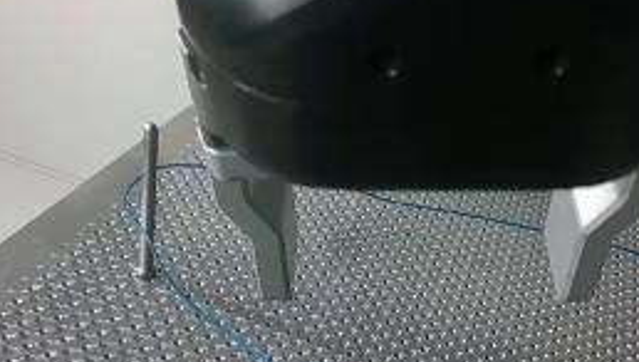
Could you figure out which of the point at (390, 231) and the point at (117, 278) is farther away?
the point at (390, 231)
Distance of the point at (253, 298) from camera < 90 cm? Return a boolean.
true
Guess how far the point at (528, 355) is from the lens. Measure in cm.
70.1 cm
